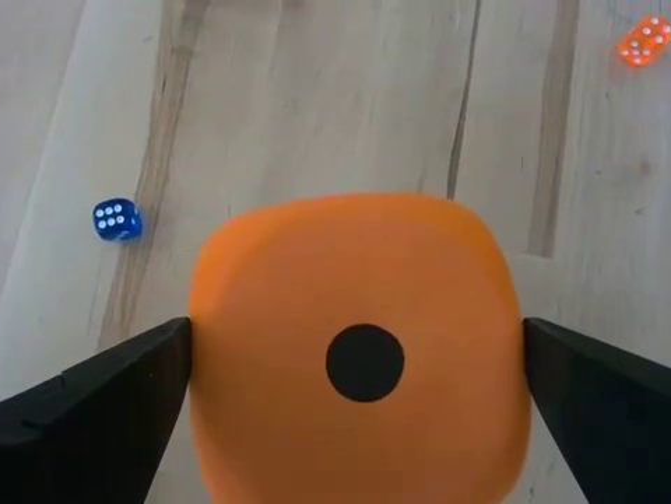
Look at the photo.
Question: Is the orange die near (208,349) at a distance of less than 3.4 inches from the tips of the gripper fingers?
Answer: Yes

